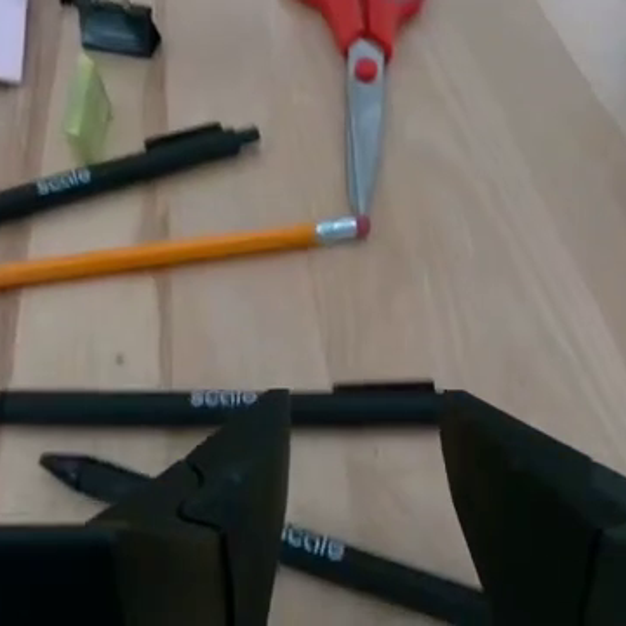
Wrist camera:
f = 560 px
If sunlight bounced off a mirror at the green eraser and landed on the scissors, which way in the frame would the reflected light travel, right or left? right
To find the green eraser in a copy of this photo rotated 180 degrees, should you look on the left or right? right
